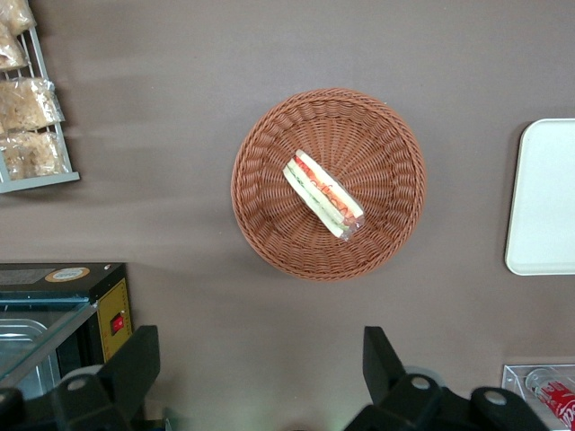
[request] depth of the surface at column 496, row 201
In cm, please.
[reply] Approximately 58.9 centimetres
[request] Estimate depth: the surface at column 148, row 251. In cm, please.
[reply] Approximately 60.2 centimetres
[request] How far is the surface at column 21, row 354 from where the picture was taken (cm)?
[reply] Approximately 36.9 centimetres
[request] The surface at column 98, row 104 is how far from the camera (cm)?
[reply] Approximately 54.5 centimetres
